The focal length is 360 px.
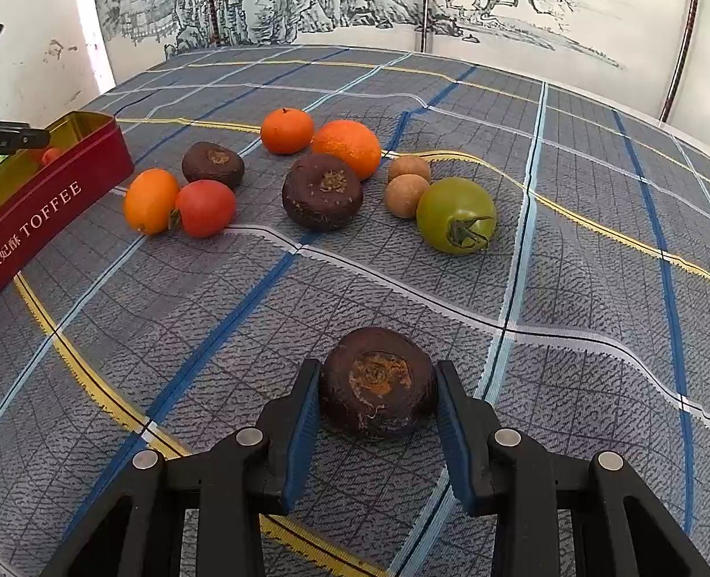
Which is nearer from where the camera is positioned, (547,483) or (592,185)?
(547,483)

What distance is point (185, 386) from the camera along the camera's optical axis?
0.130 m

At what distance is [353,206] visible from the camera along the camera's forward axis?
0.578 feet

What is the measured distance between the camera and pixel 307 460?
0.087 meters

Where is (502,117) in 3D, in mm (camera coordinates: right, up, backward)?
(138, 162, -289)

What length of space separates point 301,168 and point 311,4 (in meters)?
0.653

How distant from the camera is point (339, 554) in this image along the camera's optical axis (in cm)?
9.0

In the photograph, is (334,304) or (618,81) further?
(618,81)

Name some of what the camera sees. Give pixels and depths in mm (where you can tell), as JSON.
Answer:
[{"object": "green tomato", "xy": [456, 216], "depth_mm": 151}, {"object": "grey-blue checked tablecloth", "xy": [577, 262], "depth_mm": 149}, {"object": "red-sided tin lettered TOFFEE", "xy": [29, 227]}, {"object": "red tomato", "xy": [206, 207], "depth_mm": 171}, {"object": "small orange oval fruit", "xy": [150, 201], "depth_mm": 172}]

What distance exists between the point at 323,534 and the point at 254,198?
0.183m

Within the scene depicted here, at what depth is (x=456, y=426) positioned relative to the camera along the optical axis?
8.5 cm

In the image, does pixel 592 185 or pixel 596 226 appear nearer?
pixel 596 226

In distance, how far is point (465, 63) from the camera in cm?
42.7

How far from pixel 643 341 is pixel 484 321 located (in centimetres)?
8.8

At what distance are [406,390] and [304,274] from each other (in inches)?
3.24

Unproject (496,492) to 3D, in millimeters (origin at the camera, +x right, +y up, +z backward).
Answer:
(30, -44, -63)

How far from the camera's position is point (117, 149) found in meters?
0.226

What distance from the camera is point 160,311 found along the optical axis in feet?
0.502
